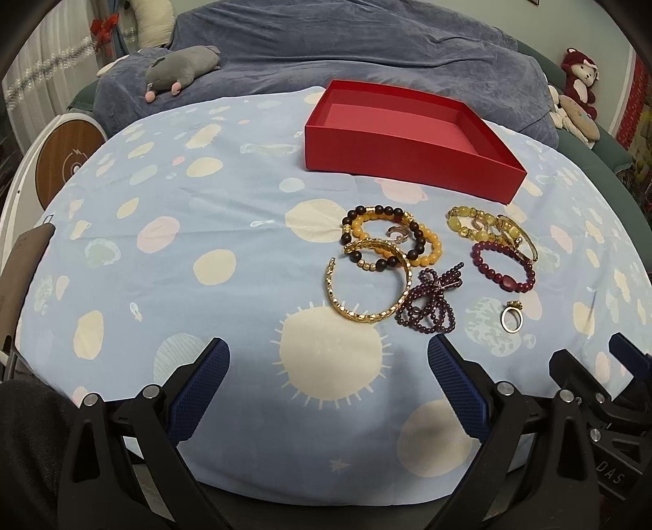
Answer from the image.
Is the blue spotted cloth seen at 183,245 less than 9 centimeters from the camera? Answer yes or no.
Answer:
no
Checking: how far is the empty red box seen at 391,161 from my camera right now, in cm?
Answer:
I'd estimate 22.7 centimeters.
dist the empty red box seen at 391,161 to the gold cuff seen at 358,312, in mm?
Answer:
Close to 156 millimeters.
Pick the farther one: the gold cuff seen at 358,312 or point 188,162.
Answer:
Point 188,162 is the more distant one.
